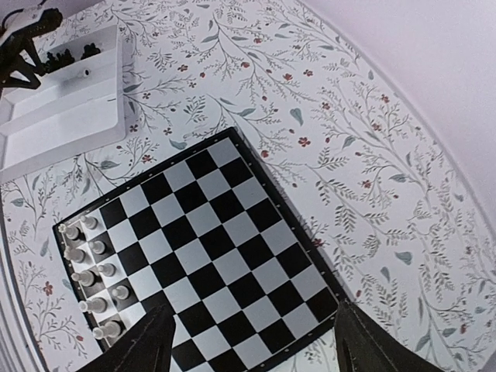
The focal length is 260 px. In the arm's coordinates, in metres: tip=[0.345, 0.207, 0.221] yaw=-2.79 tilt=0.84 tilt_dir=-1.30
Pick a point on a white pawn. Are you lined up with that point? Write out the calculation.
White pawn: at (97, 305)
Where the gripper would land if lowered vertically: (237, 300)
Offset right in the picture ≈ -0.159 m
Offset up in the picture ≈ -0.017 m
Picture right, in the arm's axes = (cos(yaw), sin(yaw)) = (cos(-2.79), sin(-2.79)) = (-0.939, -0.344)
Picture up, in the arm's axes = (-sin(yaw), cos(yaw)) = (0.344, -0.939)
Move = offset right * picture right + offset up * picture up = -0.159 * (-0.939, -0.344) + (-0.017) * (0.344, -0.939) = (0.143, 0.071) m
New position = tip + move = (0.345, 0.207) + (0.143, 0.071) = (0.488, 0.278) m
Length of the move = sqrt(0.143^2 + 0.071^2) = 0.160 m
Lined up (within 0.02 m)? 0.160 >= 0.02, so no
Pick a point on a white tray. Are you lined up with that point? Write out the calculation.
White tray: at (67, 118)
Where the gripper would land if lowered vertically: (237, 300)
Offset right in the picture ≈ -0.284 m
Offset up in the picture ≈ 0.256 m
Picture right, in the arm's axes = (cos(yaw), sin(yaw)) = (cos(-2.79), sin(-2.79)) = (-0.939, -0.344)
Picture up, in the arm's axes = (-sin(yaw), cos(yaw)) = (0.344, -0.939)
Move = offset right * picture right + offset up * picture up = -0.284 * (-0.939, -0.344) + 0.256 * (0.344, -0.939) = (0.355, -0.143) m
New position = tip + move = (0.345, 0.207) + (0.355, -0.143) = (0.700, 0.064) m
Length of the move = sqrt(0.355^2 + (-0.143)^2) = 0.383 m
Lined up (within 0.02 m)? 0.383 >= 0.02, so no
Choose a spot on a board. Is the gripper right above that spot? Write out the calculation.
Board: at (202, 236)
Where the gripper would land if lowered vertically: (237, 300)
Offset right in the picture ≈ -0.039 m
Offset up in the picture ≈ 0.071 m
Picture right, in the arm's axes = (cos(yaw), sin(yaw)) = (cos(-2.79), sin(-2.79)) = (-0.939, -0.344)
Picture up, in the arm's axes = (-sin(yaw), cos(yaw)) = (0.344, -0.939)
Move = offset right * picture right + offset up * picture up = -0.039 * (-0.939, -0.344) + 0.071 * (0.344, -0.939) = (0.061, -0.053) m
New position = tip + move = (0.345, 0.207) + (0.061, -0.053) = (0.406, 0.154) m
Length of the move = sqrt(0.061^2 + (-0.053)^2) = 0.081 m
Lined up (within 0.02 m)? 0.081 >= 0.02, so no
